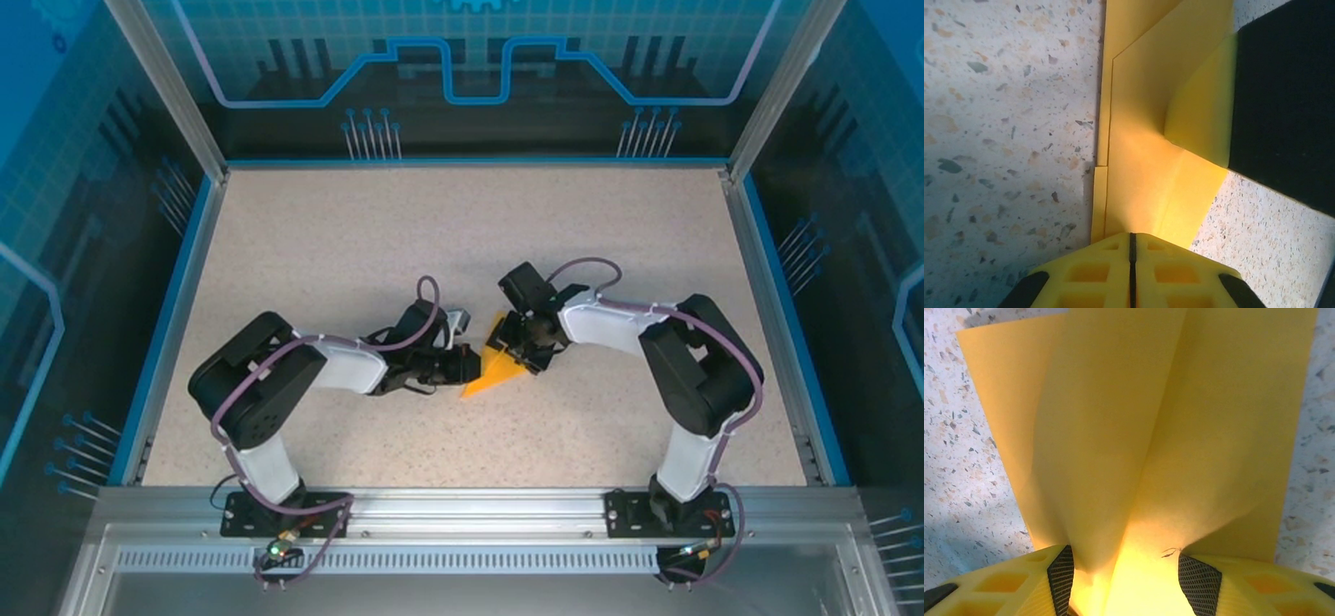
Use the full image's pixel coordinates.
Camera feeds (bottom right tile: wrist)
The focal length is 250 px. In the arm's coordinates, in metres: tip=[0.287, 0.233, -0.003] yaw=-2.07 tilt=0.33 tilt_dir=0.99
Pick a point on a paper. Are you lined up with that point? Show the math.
Paper: at (1148, 423)
Going straight down, the gripper lands at: (1135, 555)
Error right in the image ≈ 0.005 m
Error up in the image ≈ 0.052 m
Image right, in the arm's axes = (cos(yaw), sin(yaw)) = (cos(-2.07), sin(-2.07)) = (-0.479, -0.878)
Image up, in the arm's axes = (-sin(yaw), cos(yaw)) = (0.878, -0.479)
Move = error right × image right + error up × image up = 0.005 × (-0.479, -0.878) + 0.052 × (0.878, -0.479) = (0.043, -0.029) m
New position = tip + move = (0.287, 0.233) + (0.043, -0.029) = (0.330, 0.204) m
Distance to move = √(0.043² + (-0.029)²) = 0.052 m
Lined up (within 0.02 m)? 0.052 ≥ 0.02, so no
